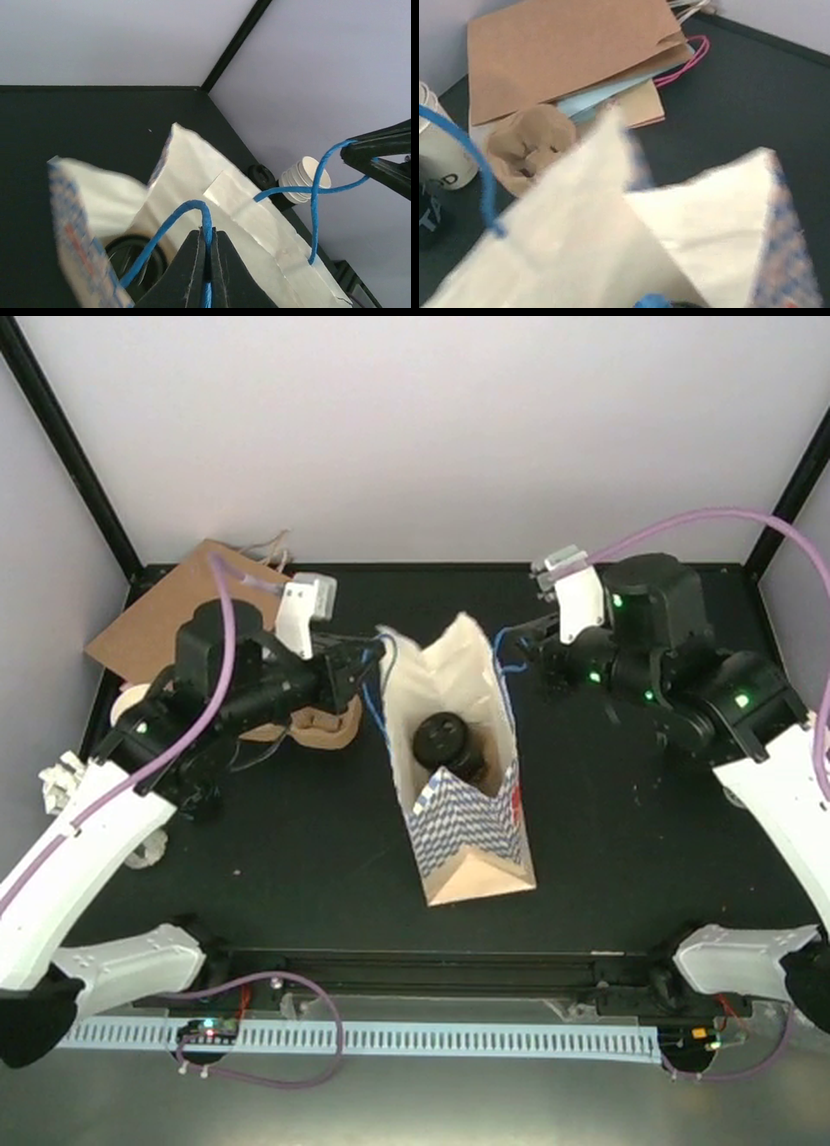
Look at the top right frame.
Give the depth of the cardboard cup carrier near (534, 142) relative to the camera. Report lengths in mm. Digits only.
612
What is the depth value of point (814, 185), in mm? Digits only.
537
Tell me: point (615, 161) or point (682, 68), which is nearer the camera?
point (615, 161)
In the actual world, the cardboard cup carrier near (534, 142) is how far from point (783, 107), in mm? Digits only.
321
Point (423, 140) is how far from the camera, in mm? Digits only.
560
